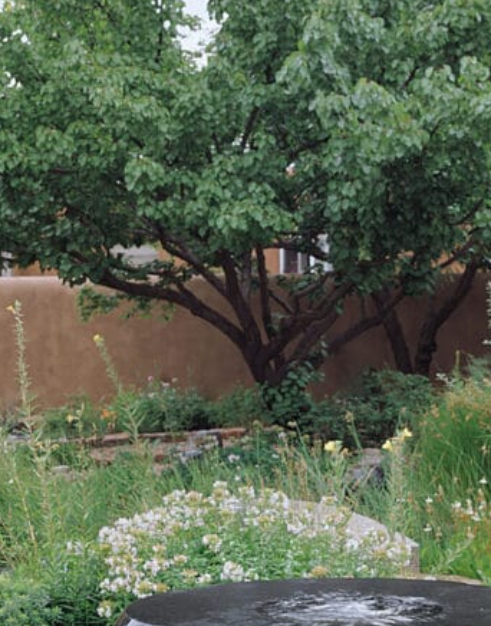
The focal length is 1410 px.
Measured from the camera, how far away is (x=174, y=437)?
463 inches

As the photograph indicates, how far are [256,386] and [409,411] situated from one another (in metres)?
2.74

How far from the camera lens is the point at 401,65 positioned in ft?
34.0

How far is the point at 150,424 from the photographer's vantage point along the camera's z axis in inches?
487

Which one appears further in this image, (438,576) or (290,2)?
(290,2)

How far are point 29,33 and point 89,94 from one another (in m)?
1.36

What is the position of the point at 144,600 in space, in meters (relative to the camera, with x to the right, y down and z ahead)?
(-0.25, 0.71, 3.47)

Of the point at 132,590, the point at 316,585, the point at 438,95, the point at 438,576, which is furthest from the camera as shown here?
the point at 438,95

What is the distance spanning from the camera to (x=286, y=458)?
881 cm

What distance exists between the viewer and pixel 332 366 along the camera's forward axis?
14.5 metres

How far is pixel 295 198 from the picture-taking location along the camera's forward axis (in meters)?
11.2

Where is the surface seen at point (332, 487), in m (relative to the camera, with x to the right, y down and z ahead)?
(0.43, 0.86, 6.97)

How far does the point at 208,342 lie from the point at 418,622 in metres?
11.5

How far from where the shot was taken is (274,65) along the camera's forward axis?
35.5ft

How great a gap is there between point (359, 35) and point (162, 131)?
1515mm

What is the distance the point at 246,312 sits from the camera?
11943 mm

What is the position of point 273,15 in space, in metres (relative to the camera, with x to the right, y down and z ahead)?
(0.21, -2.16, 10.60)

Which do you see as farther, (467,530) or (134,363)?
(134,363)

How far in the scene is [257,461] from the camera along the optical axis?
31.9 feet

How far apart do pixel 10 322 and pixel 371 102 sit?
20.1ft

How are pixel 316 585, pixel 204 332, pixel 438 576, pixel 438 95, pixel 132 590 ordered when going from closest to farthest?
1. pixel 316 585
2. pixel 132 590
3. pixel 438 576
4. pixel 438 95
5. pixel 204 332

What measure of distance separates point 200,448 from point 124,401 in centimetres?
142

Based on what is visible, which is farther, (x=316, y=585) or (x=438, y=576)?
(x=438, y=576)
